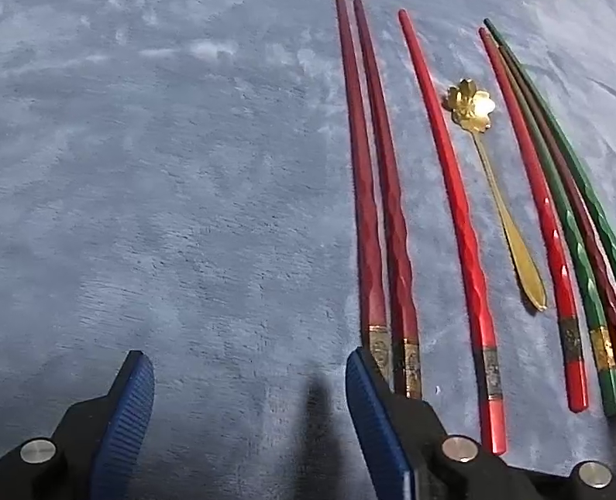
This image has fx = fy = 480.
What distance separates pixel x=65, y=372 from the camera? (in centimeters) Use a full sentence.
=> The z-distance from the camera to pixel x=65, y=372 is 12.5 cm.
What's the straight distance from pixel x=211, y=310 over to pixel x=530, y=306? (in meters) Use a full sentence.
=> The Euclidean distance from pixel x=211, y=310 to pixel x=530, y=306 measures 0.129 m.
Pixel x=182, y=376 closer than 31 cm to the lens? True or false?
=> True.
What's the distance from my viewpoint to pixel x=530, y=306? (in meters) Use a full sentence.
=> In this image, the depth of pixel x=530, y=306 is roughly 0.184 m.
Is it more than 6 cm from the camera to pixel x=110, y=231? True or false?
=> True.
